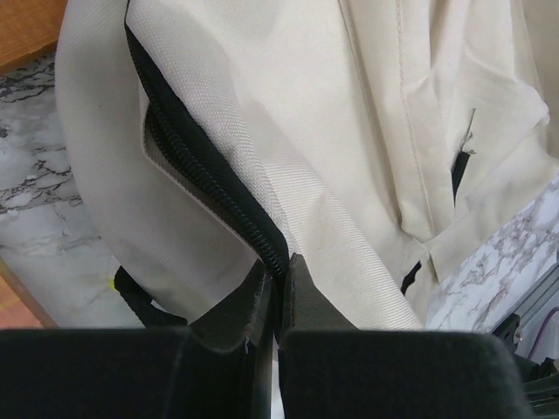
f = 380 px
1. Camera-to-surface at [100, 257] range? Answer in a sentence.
The image puts the surface at [100, 257] at a depth of 0.201 m.
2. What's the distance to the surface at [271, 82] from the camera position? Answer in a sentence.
From the lens, the surface at [271, 82] is about 0.209 m away.
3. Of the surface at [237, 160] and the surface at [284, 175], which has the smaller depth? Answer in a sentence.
Of the surface at [237, 160] and the surface at [284, 175], the camera is closer to the surface at [237, 160].
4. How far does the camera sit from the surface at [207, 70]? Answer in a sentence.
Relative to the camera, the surface at [207, 70] sits at a depth of 0.133 m.
